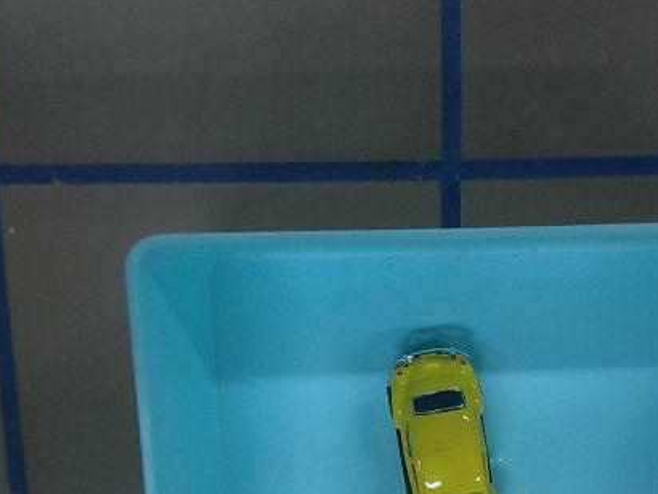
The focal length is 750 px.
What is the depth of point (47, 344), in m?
0.402
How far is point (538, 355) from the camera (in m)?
0.398
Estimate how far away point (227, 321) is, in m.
0.394
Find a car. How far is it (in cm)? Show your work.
Location: (437, 403)
Opposite edges: (402, 459), (487, 445)
Size in pixels = √((487 - 402)² + (459 - 445)²) = 86 px
True size ≈ 4.4 cm
Distance = focal length × true size / size in pixels = 750 × 4.4 / 86 = 38.4 cm
